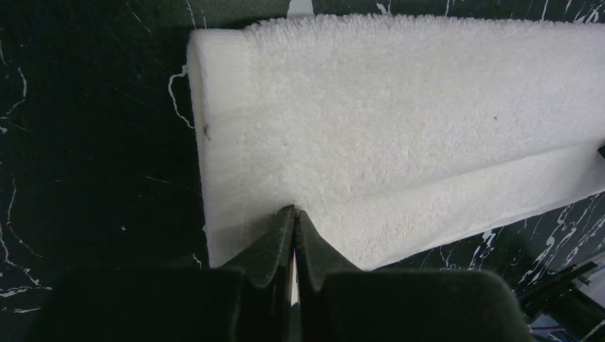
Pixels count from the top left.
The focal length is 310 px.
[INFO] depth to pixel (237, 58): 0.095 metres.
[INFO] d(pixel (583, 136), pixel (237, 58)): 0.273 metres.
[INFO] pixel (583, 136) depth from viewpoint: 0.232 metres.
[INFO] pixel (98, 191) z distance from camera: 0.106 metres.
[INFO] distance camera to pixel (270, 266): 0.077 metres.
[INFO] pixel (392, 244) z distance from camera: 0.192 metres.
